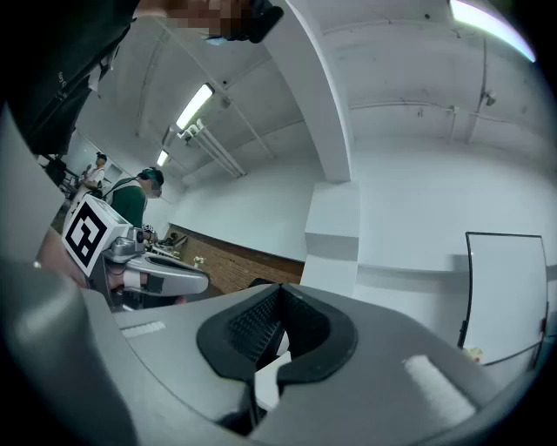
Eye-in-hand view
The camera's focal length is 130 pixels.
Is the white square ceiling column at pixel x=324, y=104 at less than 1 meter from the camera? Yep
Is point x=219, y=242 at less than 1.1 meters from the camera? Nope
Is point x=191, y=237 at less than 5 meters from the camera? Yep
